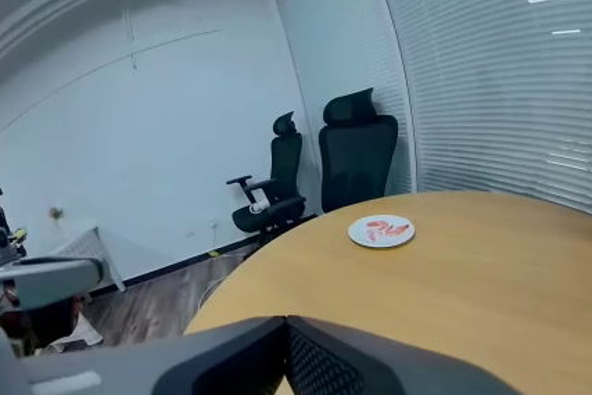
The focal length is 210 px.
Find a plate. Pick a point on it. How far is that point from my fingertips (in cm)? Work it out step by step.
Where the fingertips would meet: at (274, 310), depth ≈ 10.7 cm
Plate: at (381, 232), depth ≈ 46.5 cm
Forward = object depth - fingertip depth = 46.5 - 10.7 = 35.8 cm
Right of the fingertips ≈ 22.8 cm
Down from the fingertips ≈ -0.6 cm
Straight-line distance = √(forward² + right² + down²) = √(35.8² + 22.8² + (-0.6)²) = 42.4 cm
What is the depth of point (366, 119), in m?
0.94
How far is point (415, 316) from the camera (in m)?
0.25
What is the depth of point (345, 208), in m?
0.66
